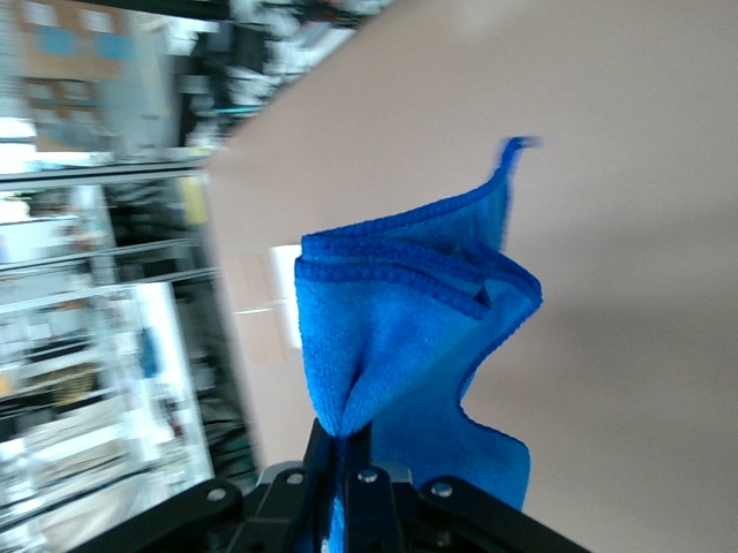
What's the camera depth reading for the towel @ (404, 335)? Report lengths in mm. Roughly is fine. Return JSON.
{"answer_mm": 141}
